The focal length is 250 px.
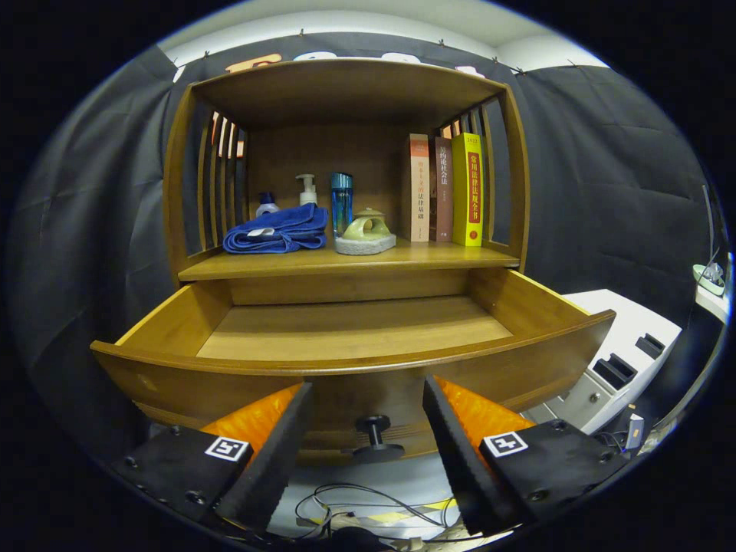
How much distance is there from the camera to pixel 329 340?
381mm

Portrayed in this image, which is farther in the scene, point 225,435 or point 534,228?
point 534,228

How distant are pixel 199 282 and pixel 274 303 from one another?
175 millimetres

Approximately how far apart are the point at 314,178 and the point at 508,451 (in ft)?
2.38

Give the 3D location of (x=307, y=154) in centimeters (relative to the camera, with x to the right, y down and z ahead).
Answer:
(-16.6, -39.4, 61.5)

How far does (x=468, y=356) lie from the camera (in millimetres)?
154

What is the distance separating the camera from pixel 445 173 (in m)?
0.51

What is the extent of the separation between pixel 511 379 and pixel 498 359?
0.133 feet

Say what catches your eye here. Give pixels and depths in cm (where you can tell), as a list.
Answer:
- folded blue towel (280, 231): 43.6 cm
- white machine (621, 360)
- white pump bottle (307, 189): 61.6 cm
- countertop (349, 260): 36.4 cm
- blue tumbler (341, 202): 61.7 cm
- small blue-capped bottle (266, 204): 60.5 cm

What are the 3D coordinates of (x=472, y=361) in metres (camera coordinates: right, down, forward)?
(0.074, 0.068, 0.156)

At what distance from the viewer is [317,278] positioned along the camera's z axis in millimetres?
478

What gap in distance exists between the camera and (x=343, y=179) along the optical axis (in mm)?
590

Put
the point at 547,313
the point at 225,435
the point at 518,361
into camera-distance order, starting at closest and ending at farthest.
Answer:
the point at 225,435 → the point at 518,361 → the point at 547,313

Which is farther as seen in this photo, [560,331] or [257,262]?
[257,262]

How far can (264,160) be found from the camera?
59.9 cm

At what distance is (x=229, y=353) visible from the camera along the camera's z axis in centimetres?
32.8

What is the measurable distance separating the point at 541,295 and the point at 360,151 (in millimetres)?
613

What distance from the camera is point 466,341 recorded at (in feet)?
1.21
